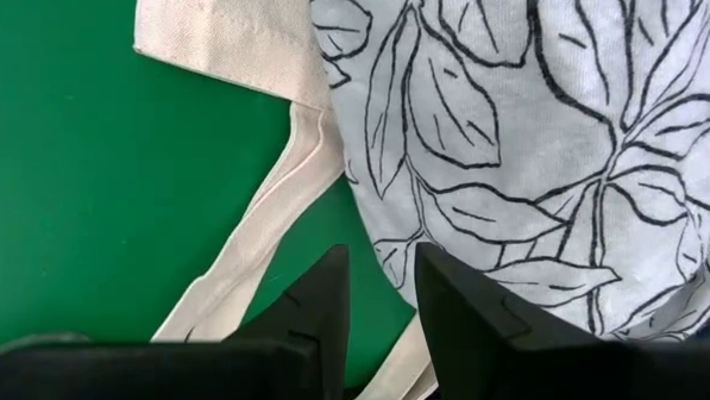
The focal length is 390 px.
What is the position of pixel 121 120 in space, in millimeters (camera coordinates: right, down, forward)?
(-103, -35, 167)

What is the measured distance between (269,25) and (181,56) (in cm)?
3.9

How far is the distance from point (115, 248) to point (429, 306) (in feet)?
0.54

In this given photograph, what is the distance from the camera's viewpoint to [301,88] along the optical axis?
0.575 feet

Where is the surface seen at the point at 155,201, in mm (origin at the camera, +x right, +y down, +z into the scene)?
(-96, 1, 182)

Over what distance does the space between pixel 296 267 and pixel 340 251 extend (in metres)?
0.12

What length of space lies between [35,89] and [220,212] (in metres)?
0.09

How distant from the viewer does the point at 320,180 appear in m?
0.19

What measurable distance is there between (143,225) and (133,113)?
0.05m

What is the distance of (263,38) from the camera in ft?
0.54

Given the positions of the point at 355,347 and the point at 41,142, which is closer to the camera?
the point at 41,142

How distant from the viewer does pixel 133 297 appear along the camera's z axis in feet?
0.64

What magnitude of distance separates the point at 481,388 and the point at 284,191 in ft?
0.45

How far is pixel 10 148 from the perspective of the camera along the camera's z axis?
159mm

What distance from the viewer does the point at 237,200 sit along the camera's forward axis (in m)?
0.19

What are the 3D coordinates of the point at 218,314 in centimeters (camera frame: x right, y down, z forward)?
(-7.5, 6.3, 20.7)

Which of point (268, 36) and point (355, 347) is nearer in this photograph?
point (268, 36)

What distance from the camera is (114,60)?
15.8cm

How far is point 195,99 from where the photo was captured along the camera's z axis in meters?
0.17

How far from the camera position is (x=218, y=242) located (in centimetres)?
19.8
